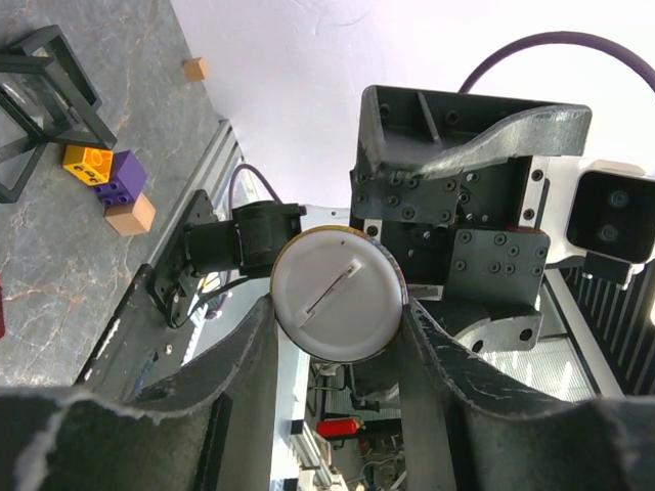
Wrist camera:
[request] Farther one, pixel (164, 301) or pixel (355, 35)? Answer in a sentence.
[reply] Comparing how far pixel (164, 301) and pixel (355, 35) are from the camera, the farther is pixel (355, 35).
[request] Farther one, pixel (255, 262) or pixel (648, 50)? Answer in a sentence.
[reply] Comparing how far pixel (255, 262) and pixel (648, 50) are from the camera, the farther is pixel (648, 50).
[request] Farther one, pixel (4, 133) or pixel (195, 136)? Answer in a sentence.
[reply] Comparing how far pixel (4, 133) and pixel (195, 136) are from the camera, the farther is pixel (195, 136).
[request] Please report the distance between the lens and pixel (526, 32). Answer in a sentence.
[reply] From the look of it, pixel (526, 32) is 25.6 inches from the camera.
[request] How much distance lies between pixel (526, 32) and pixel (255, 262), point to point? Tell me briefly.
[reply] The distance of pixel (526, 32) from pixel (255, 262) is about 20.9 inches.
